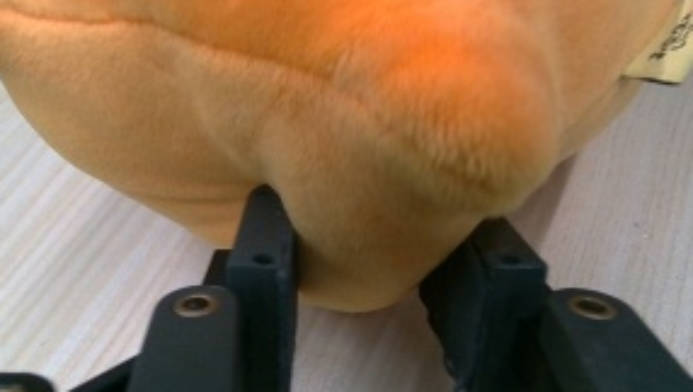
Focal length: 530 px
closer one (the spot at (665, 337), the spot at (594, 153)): The spot at (665, 337).
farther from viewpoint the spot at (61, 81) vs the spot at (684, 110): The spot at (684, 110).
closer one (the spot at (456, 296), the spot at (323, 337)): The spot at (456, 296).
